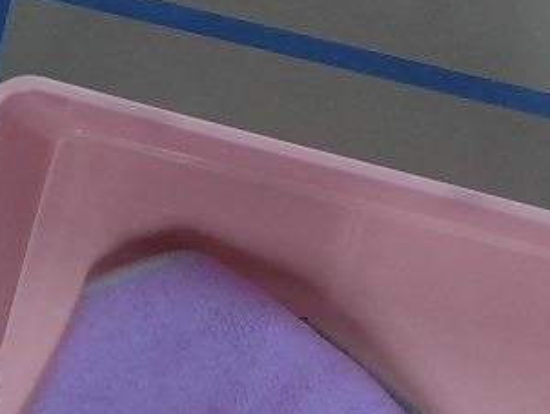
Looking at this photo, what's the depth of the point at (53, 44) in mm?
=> about 343 millimeters
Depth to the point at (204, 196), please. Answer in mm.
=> about 350 millimeters
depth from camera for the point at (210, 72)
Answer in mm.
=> about 352 millimeters
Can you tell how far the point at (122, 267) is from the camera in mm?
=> about 347 millimeters
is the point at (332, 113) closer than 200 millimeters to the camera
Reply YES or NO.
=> NO
